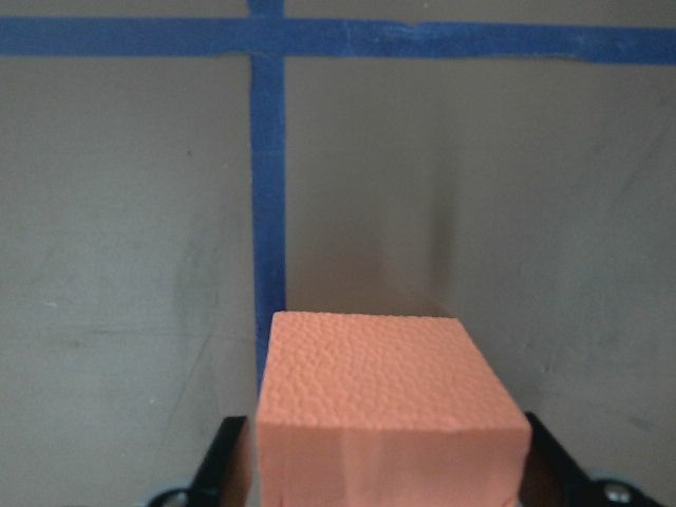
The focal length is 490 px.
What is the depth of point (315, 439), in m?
0.102
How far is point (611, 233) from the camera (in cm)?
15.5
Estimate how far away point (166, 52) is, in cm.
13.6
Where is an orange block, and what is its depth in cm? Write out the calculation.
Pixel: (386, 411)
Edge pixels: (259, 409), (518, 409)
Span in pixels = 518 - 259 = 259 px
Real span: about 5.8 cm
Distance from the camera = focal length * real span / span in pixels = 490 * 5.8 / 259 = 11.0 cm
